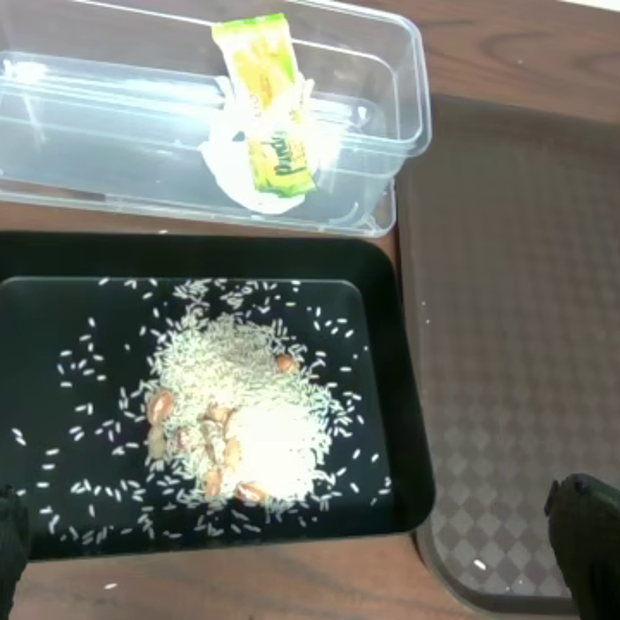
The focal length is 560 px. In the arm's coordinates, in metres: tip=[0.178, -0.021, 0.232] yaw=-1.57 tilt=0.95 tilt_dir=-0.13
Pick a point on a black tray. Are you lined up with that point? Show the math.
Black tray: at (28, 298)
Where the gripper would land, going straight down: (199, 572)
Gap right in the picture ≈ -0.122 m
Gap up in the picture ≈ 0.159 m
Picture right, in the arm's axes = (cos(yaw), sin(yaw)) = (cos(-1.57), sin(-1.57)) = (0.001, -1.000)
Picture up, in the arm's axes = (-sin(yaw), cos(yaw)) = (1.000, 0.001)
Move = gap right · picture right + gap up · picture up = -0.122 · (0.001, -1.000) + 0.159 · (1.000, 0.001) = (0.159, 0.122) m
New position = tip + move = (0.178, -0.021) + (0.159, 0.122) = (0.337, 0.101) m
Length of the move = √(0.159² + 0.122²) = 0.200 m
Lined up (within 0.02 m)? 0.200 ≥ 0.02, so no
